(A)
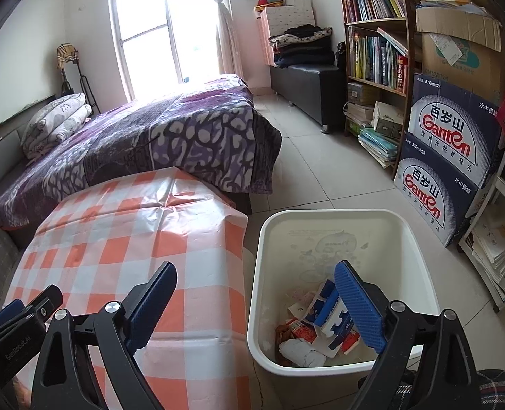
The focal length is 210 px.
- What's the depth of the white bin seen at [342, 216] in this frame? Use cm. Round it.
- ~29 centimetres.
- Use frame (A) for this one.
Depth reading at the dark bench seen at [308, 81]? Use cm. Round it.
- ~107 centimetres.
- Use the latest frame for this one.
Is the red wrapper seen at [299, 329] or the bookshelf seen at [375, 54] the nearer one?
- The red wrapper.
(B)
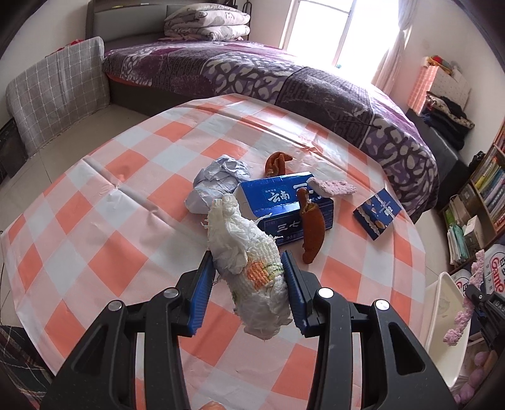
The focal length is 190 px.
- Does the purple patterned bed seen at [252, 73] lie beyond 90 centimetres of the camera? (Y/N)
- N.
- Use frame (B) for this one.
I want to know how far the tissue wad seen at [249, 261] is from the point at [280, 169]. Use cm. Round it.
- ~20 centimetres.
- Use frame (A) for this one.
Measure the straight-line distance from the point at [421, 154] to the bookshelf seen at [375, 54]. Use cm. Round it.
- ~52 centimetres.
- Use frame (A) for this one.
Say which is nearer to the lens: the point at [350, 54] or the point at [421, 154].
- The point at [421, 154].
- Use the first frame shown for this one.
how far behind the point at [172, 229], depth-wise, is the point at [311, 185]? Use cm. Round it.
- ~47 centimetres.
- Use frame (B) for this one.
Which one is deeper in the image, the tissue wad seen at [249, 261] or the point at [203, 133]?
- The point at [203, 133].
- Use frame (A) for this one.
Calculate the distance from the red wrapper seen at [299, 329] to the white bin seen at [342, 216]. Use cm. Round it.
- ~23 centimetres.
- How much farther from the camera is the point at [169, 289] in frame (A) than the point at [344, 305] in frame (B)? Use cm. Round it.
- 3 centimetres.
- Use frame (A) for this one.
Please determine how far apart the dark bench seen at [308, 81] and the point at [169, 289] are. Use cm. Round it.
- ~131 centimetres.
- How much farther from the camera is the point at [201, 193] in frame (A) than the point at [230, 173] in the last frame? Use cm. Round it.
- 18 centimetres.
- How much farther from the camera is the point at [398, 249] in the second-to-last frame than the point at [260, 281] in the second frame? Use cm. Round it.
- 16 centimetres.
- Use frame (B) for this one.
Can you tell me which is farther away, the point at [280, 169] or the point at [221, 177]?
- The point at [280, 169].
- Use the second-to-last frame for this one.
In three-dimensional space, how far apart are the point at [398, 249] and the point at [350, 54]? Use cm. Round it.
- ~102 centimetres.
